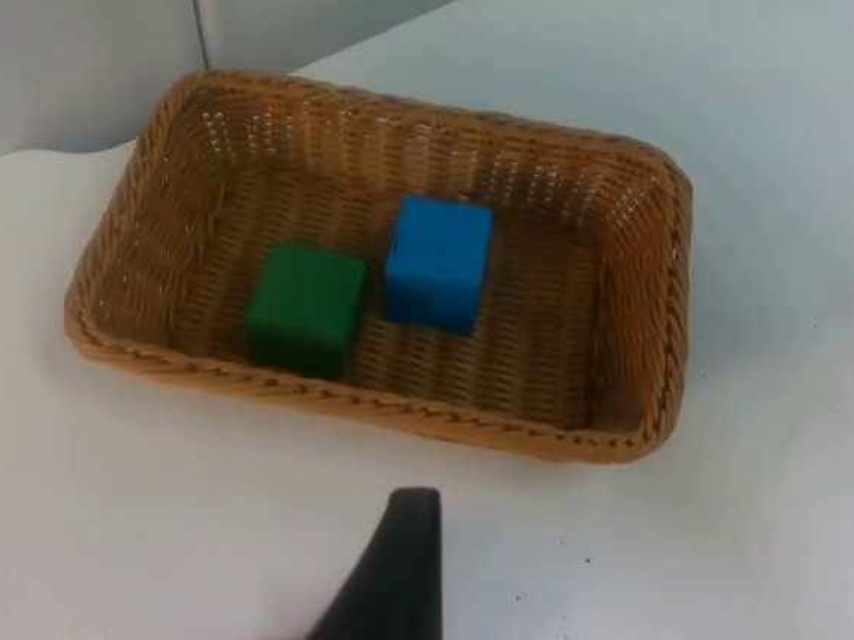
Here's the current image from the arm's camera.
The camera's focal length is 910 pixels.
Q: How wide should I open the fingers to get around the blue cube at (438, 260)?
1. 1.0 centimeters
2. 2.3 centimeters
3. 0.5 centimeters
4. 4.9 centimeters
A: 4
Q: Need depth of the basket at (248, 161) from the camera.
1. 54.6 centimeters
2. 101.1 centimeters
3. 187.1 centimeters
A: 1
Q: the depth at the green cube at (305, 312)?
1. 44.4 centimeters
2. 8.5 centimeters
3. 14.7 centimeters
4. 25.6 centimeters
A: 1
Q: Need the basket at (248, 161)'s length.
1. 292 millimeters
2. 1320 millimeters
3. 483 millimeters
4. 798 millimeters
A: 1
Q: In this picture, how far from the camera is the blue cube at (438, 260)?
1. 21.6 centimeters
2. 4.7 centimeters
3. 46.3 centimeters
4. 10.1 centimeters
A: 3
